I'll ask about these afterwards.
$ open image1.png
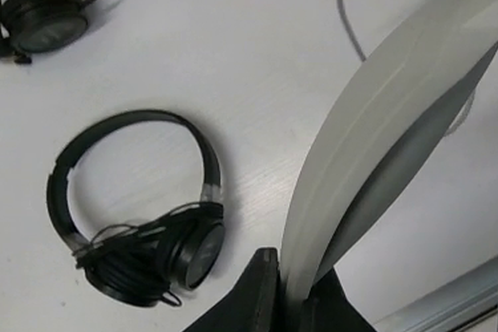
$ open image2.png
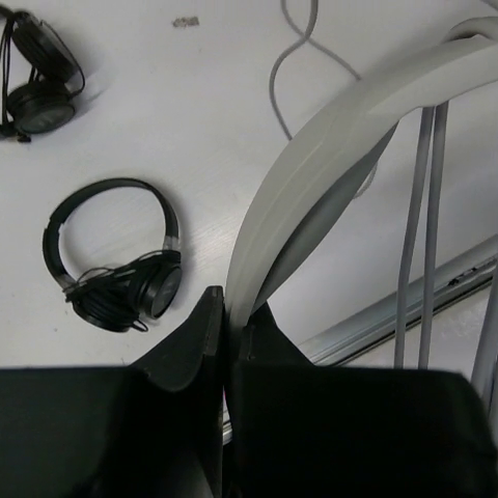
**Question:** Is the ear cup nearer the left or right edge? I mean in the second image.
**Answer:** left

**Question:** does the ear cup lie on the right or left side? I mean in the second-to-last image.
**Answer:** left

